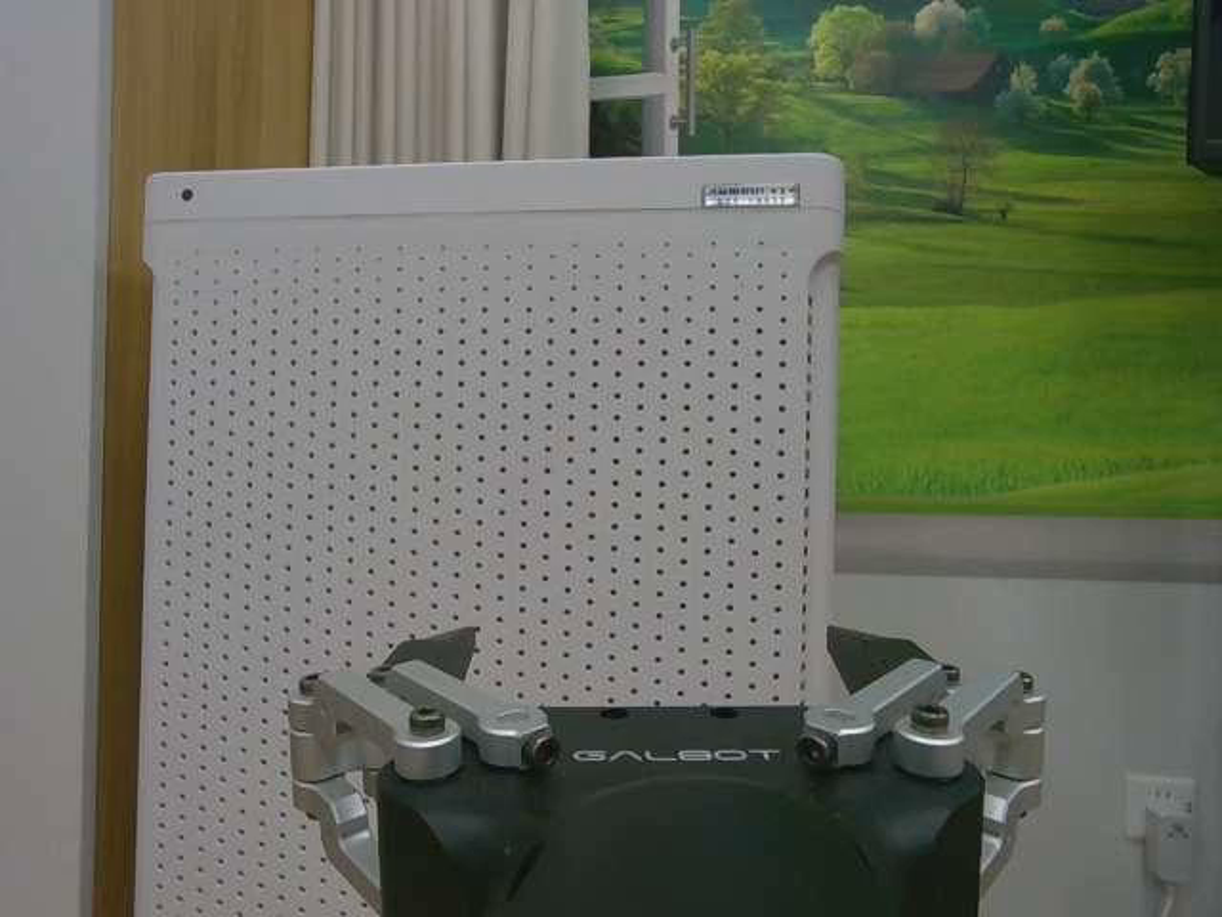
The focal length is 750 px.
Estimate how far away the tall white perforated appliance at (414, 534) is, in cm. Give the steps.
True size ≈ 53.8 cm
Edge pixels: (148, 531), (831, 540)
Apparent size = √((831 - 148)² + (540 - 531)²) = 683 px
Depth = focal length · true size / apparent size = 750 · 53.8 / 683 = 59.1 cm
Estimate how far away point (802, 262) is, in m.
0.543
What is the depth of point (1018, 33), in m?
1.018
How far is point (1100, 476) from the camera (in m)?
1.002
